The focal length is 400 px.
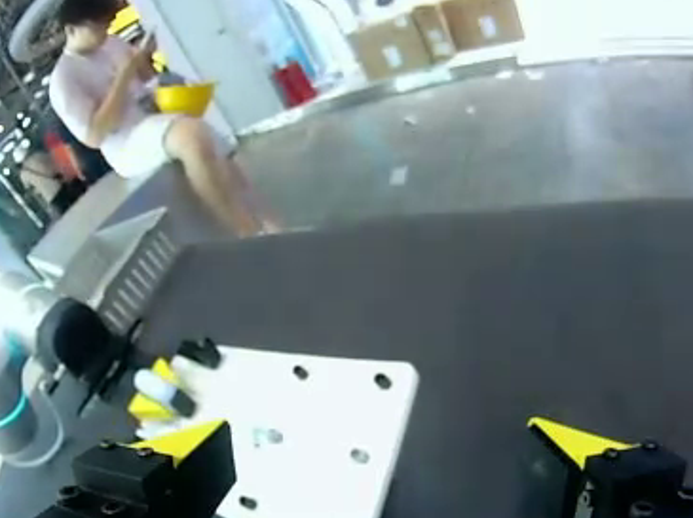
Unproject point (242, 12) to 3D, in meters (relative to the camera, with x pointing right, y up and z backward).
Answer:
(-1.000, 2.228, -3.060)

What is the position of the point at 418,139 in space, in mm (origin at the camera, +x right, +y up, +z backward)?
(394, 681, -2181)

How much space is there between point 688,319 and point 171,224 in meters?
0.693

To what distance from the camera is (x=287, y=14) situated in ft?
10.411

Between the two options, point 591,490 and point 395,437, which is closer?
point 591,490

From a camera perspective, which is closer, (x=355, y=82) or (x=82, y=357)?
(x=82, y=357)

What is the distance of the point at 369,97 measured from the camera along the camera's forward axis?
3122mm

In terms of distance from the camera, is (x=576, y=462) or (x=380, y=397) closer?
(x=576, y=462)

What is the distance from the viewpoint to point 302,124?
10.876 ft

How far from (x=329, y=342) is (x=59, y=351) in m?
0.289

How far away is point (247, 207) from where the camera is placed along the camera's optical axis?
130.3 cm

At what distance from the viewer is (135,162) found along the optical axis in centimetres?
123.7

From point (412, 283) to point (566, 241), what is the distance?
144mm

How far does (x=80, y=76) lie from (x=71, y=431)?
3.880 feet

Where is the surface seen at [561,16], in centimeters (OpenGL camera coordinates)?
(168.7, 207.8, -254.4)

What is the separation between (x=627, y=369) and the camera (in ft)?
0.690

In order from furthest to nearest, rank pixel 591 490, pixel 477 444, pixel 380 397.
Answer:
pixel 380 397, pixel 477 444, pixel 591 490

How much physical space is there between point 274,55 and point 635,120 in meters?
3.053

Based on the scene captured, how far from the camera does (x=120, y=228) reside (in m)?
0.715

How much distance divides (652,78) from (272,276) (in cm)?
241.9

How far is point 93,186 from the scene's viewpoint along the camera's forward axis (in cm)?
185.7

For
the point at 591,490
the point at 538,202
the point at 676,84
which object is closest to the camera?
the point at 591,490

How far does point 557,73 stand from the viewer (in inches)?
83.54
